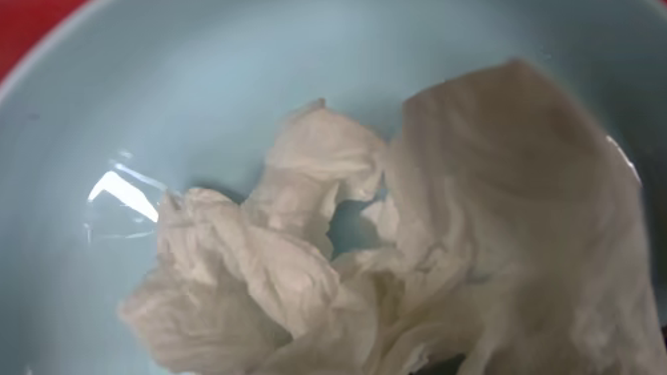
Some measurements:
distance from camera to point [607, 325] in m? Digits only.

0.086

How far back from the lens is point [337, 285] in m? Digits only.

0.093

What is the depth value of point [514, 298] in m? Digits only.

0.090

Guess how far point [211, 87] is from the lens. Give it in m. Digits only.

0.099

